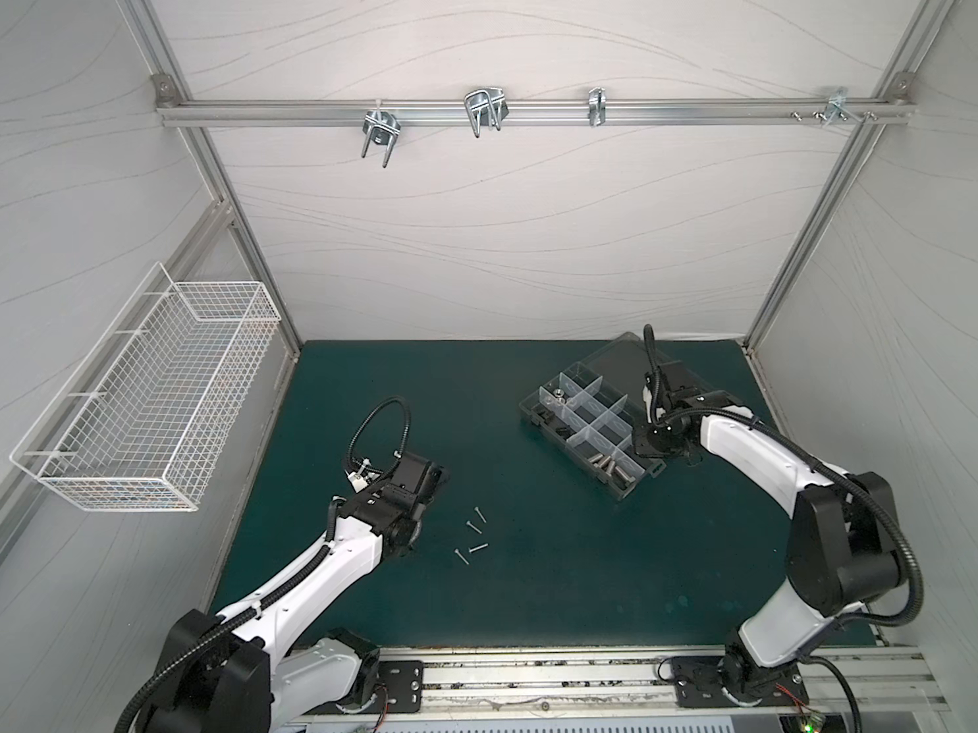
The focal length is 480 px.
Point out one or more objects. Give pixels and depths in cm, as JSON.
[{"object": "horizontal aluminium top rail", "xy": [464, 111], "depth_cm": 69.1}, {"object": "white wire basket", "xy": [148, 422], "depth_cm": 69.7}, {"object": "right metal bracket with bolts", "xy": [838, 107], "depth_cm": 78.6}, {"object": "small metal bracket", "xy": [598, 114], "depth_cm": 80.3}]
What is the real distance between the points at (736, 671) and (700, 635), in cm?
13.8
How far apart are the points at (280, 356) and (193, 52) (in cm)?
65.4
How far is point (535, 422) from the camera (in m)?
1.048
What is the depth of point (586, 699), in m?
0.743
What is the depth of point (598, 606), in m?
0.834
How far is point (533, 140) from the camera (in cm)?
88.7
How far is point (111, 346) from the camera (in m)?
0.679
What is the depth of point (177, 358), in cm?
77.5
